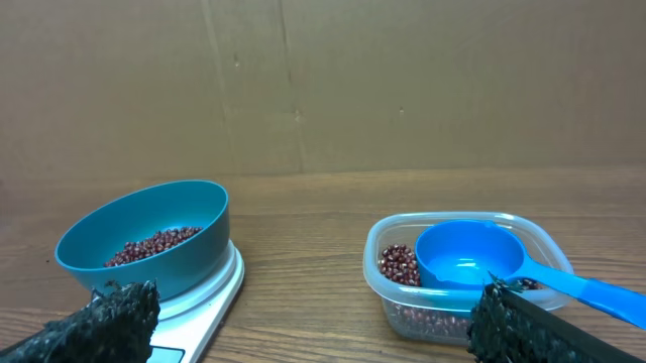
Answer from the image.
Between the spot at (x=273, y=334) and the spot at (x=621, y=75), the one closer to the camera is the spot at (x=273, y=334).
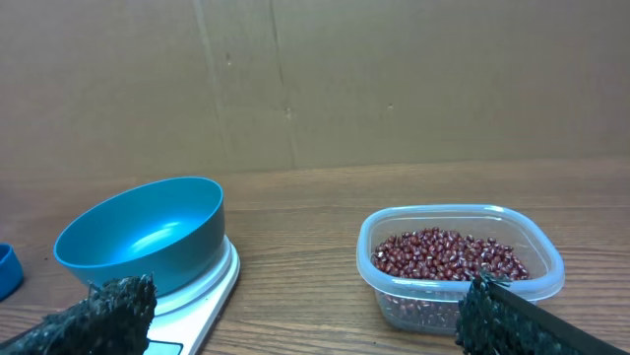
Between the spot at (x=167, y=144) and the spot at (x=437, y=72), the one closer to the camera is the spot at (x=437, y=72).
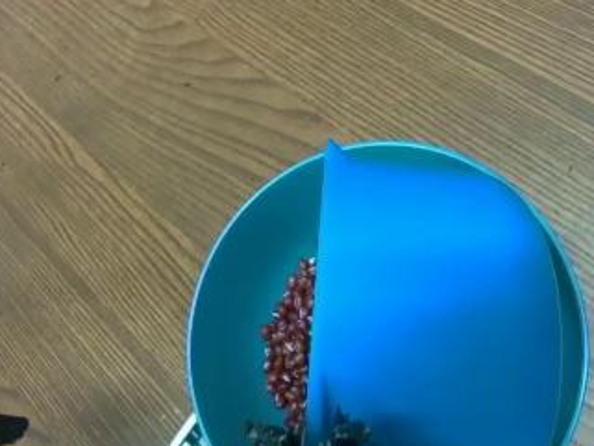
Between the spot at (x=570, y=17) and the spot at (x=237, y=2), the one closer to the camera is the spot at (x=570, y=17).
